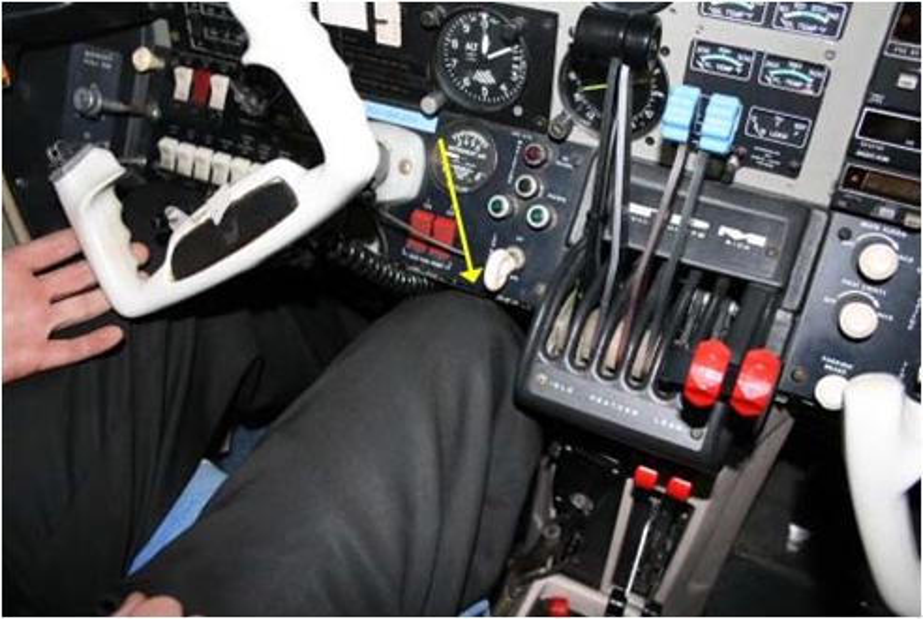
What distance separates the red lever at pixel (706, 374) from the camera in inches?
31.2

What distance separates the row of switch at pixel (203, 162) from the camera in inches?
42.0

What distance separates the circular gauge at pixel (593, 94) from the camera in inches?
36.1

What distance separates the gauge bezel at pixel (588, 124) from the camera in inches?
36.7

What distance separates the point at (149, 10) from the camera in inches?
41.8

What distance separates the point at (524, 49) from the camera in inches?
36.3

